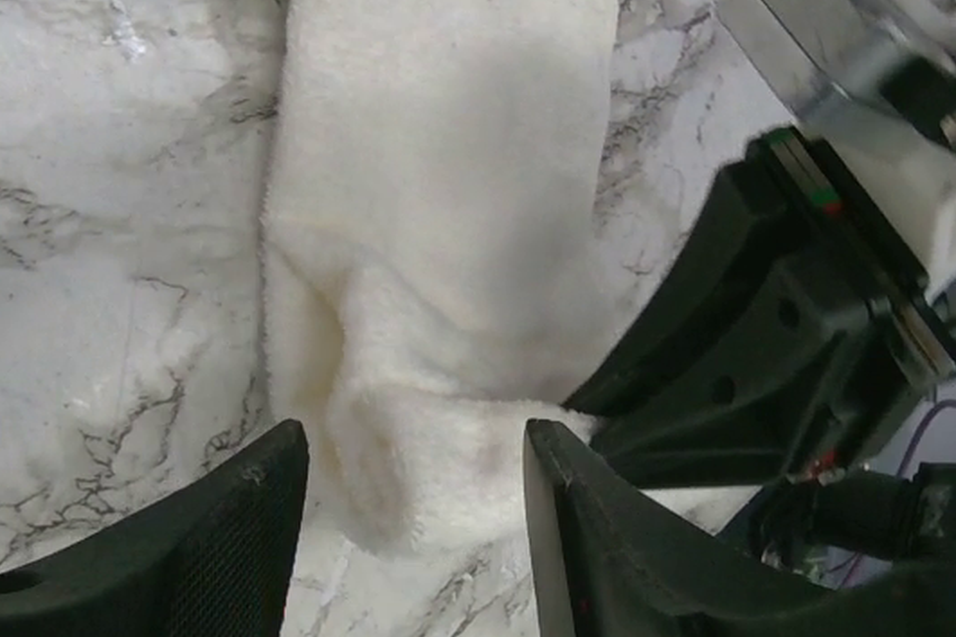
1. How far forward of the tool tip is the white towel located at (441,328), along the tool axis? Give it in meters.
0.087 meters
